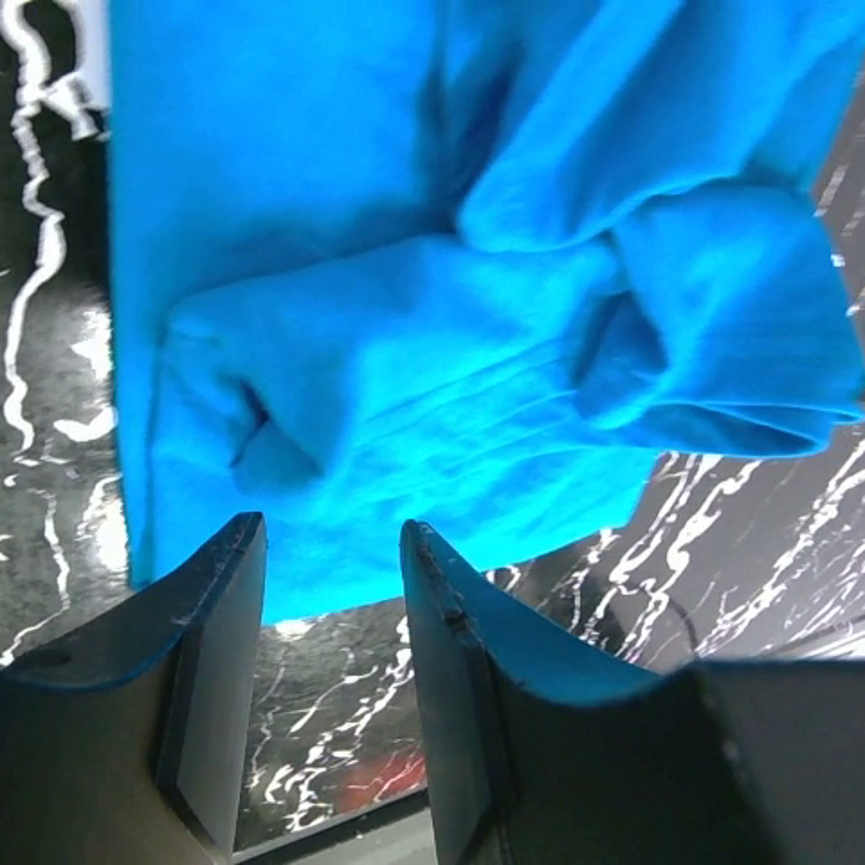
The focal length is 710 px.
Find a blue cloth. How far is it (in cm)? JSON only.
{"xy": [458, 256], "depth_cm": 16.6}
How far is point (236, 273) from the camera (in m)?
0.161
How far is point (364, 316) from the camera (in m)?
0.156
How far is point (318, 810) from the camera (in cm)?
39.7
